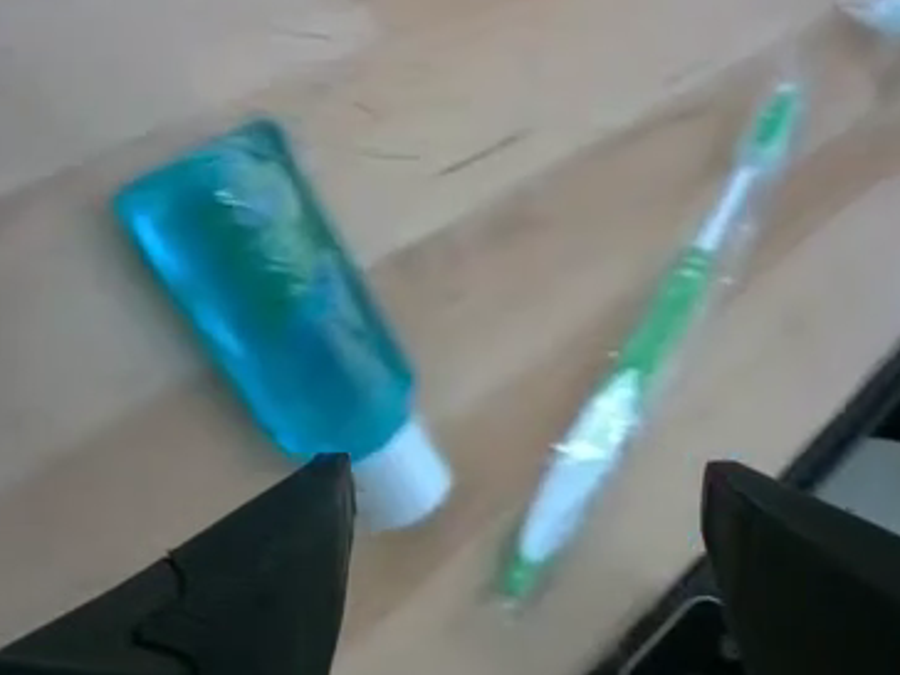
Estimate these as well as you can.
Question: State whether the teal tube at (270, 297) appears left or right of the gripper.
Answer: left

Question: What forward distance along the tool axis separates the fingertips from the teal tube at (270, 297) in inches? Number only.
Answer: 2.1

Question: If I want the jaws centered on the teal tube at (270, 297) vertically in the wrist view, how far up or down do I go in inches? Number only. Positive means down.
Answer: -0.5

